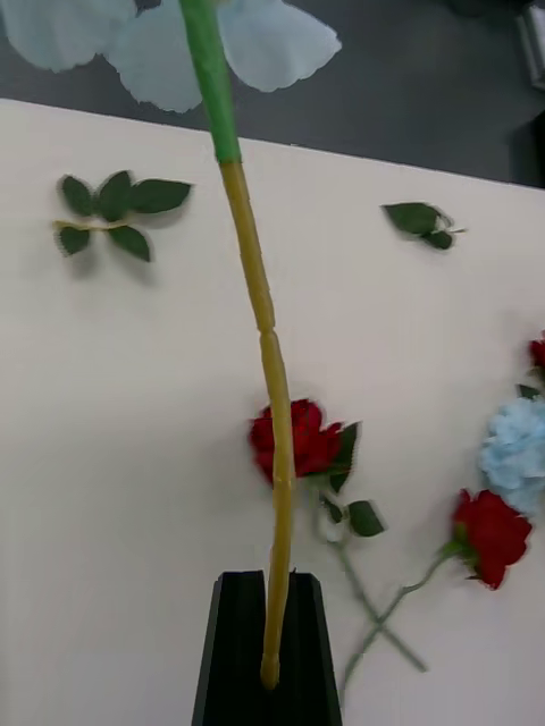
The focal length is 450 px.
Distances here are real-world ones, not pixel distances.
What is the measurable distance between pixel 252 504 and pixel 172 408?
115mm

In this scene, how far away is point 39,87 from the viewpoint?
1.246m

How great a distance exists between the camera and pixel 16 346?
361mm

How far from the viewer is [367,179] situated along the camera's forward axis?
0.564 metres

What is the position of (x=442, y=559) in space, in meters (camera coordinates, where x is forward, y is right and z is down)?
(0.481, 0.187, 0.214)

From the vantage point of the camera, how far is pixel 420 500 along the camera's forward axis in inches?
19.26

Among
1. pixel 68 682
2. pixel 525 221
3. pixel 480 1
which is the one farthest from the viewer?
pixel 480 1

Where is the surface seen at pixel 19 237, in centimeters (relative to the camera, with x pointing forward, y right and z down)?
(38.1, -21.6, -10.9)

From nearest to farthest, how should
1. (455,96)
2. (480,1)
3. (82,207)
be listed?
(82,207)
(455,96)
(480,1)

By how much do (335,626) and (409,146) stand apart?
1.821 metres

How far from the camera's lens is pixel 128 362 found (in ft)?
1.297

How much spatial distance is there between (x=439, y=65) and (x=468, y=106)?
0.719ft

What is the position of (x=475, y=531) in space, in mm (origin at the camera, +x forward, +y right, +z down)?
(448, 208, 171)

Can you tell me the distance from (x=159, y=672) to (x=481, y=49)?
2.733 m

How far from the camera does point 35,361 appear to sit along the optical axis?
0.365 meters

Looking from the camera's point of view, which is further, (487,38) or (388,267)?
(487,38)

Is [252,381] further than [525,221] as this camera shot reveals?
No

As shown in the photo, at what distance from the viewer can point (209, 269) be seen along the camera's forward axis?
17.60 inches

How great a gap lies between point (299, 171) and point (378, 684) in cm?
54.9

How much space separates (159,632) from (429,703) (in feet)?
0.949

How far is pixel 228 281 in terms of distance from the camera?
453 millimetres

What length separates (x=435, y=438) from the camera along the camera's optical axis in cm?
51.7

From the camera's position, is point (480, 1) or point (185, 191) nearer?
point (185, 191)
